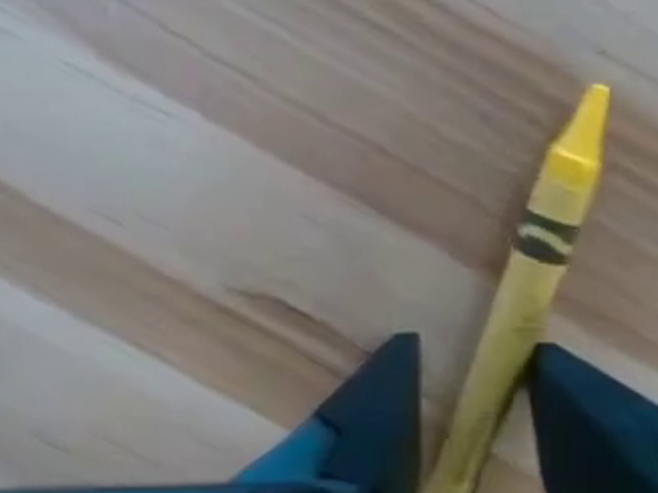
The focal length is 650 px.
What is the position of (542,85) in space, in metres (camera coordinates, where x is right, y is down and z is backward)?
(0.028, -0.021, -0.084)

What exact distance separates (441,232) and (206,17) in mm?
43

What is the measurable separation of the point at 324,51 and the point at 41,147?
0.148ft

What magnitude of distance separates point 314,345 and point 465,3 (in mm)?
55

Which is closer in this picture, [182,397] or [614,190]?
[614,190]

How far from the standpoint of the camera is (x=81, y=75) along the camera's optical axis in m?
0.098

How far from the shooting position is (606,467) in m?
0.069

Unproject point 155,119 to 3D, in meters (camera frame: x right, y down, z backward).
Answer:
(-0.024, -0.018, -0.098)

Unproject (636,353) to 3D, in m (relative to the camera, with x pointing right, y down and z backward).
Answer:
(0.047, 0.016, -0.093)

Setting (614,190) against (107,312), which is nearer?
(614,190)

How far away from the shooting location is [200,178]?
99mm

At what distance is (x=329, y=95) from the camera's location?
0.091 m

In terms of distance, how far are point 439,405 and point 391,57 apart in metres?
0.054

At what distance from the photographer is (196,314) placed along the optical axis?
0.351 feet

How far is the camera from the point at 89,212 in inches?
4.13

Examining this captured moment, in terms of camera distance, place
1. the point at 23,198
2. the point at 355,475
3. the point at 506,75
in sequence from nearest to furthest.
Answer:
the point at 355,475
the point at 506,75
the point at 23,198

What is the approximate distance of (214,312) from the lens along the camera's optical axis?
0.106 meters

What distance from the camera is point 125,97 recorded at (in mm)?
98

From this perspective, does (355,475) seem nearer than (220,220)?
Yes

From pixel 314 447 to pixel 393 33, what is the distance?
0.174 ft

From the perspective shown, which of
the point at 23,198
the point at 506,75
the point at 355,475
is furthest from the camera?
the point at 23,198

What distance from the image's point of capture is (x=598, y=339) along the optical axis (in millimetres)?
94

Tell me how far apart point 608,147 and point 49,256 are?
86 millimetres
